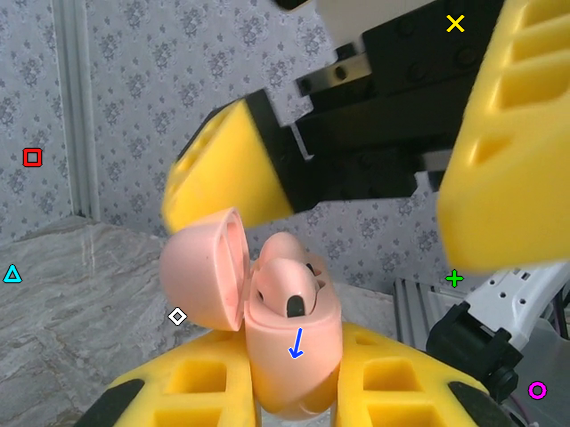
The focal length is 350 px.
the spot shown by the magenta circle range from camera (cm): 49.7
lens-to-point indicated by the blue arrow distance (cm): 6.5
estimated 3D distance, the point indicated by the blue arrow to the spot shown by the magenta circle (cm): 60.4
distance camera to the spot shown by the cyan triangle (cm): 56.3
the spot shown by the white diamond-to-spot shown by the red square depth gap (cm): 14.6
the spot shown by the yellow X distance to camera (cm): 10.4
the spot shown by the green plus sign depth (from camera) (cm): 70.8
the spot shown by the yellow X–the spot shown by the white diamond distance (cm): 52.5
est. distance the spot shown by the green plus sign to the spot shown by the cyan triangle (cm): 80.1
